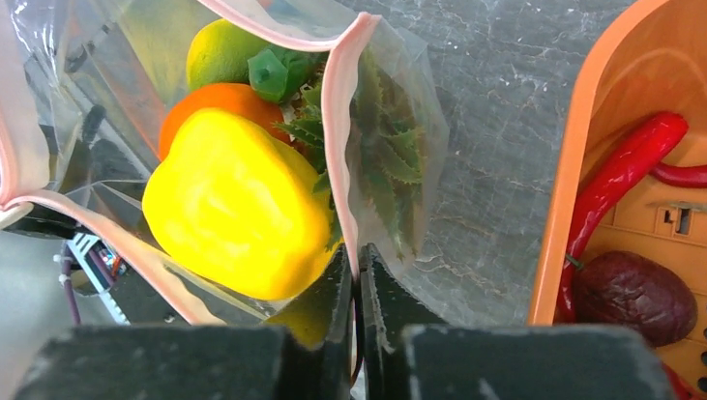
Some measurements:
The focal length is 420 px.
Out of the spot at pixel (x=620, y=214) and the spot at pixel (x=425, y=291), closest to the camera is the spot at pixel (x=620, y=214).
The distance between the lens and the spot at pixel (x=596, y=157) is 283 millimetres.
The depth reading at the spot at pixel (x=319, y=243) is 156 millimetres.
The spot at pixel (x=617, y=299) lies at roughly 235 millimetres from the camera.
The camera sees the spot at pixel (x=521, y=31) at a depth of 368 millimetres.
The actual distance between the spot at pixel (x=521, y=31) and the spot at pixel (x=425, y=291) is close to 244 millimetres.
